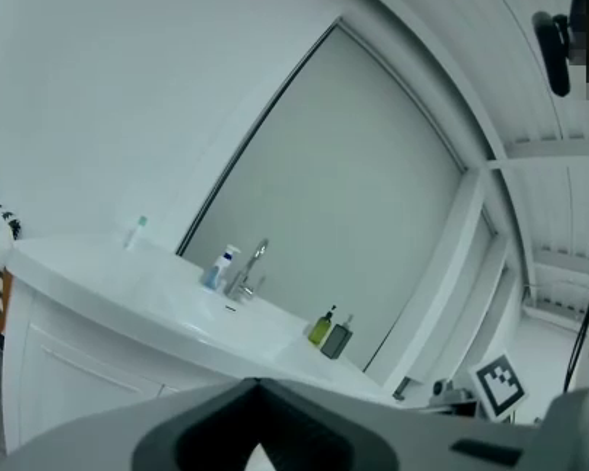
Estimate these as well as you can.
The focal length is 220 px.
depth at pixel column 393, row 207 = 146 cm
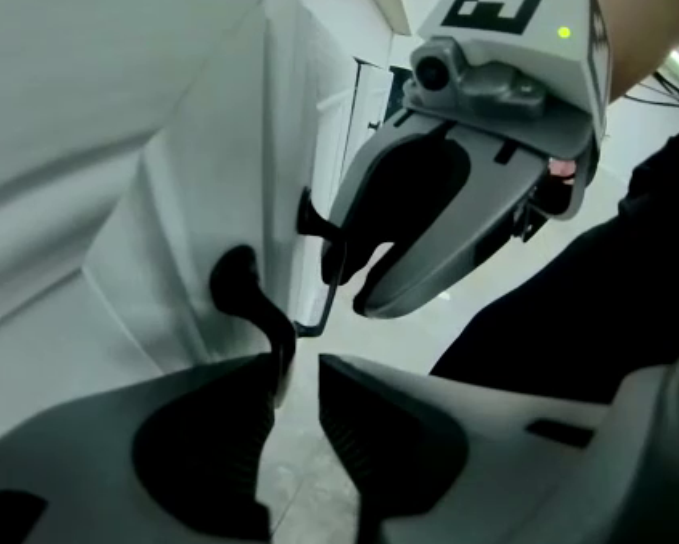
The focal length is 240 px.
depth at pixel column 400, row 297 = 10 cm
